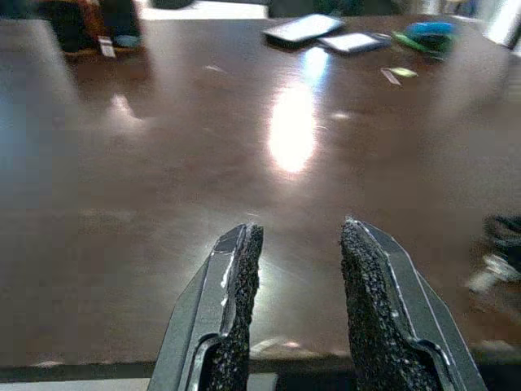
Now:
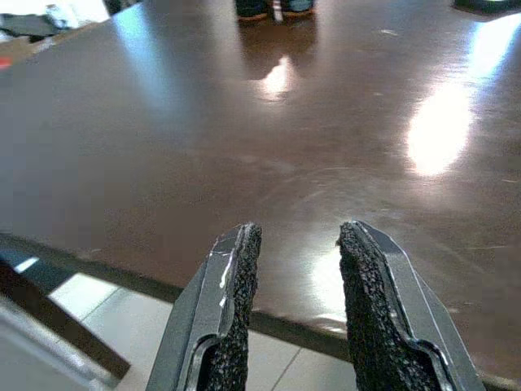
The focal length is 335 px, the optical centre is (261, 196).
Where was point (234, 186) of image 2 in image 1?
[75, 244]
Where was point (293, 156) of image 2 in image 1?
[134, 202]
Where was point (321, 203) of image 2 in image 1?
[164, 244]
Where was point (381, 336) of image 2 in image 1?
on the gripper
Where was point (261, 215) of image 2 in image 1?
[106, 269]
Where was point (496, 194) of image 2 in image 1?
[303, 209]
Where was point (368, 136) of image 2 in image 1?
[202, 172]
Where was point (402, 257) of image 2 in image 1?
on the gripper
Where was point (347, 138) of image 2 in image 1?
[184, 176]
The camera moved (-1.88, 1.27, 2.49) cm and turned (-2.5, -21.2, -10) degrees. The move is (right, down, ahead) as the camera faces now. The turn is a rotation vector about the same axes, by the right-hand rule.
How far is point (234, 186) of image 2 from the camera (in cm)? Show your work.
Match in image 1: (75, 244)
Lens distortion: small
With the camera's turn undone = (75, 244) rotated by (2.5, 21.2, 10) degrees = (211, 205)
Parallax in x = 211 - 234 = -23 px
Pixels from centre = 211 - 261 = -50 px
Depth = (focal length * move right - pixels from centre * move ahead) / parallax = (335 * (-1.88) - (-50) * 2.49) / (-23) = (-629.8 - (-124.5)) / (-23) = -505.3 / (-23) = 22.0 cm
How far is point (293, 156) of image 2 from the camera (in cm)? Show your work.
Match in image 1: (134, 202)
Lens distortion: small
With the camera's turn undone = (134, 202) rotated by (2.5, 21.2, 10) degrees = (265, 177)
Parallax in x = 265 - 293 = -28 px
Pixels from centre = 265 - 261 = 4 px
Depth = (focal length * move right - pixels from centre * move ahead) / parallax = (335 * (-1.88) - 4 * 2.49) / (-28) = (-629.8 - 9.96) / (-28) = -639.76 / (-28) = 22.8 cm
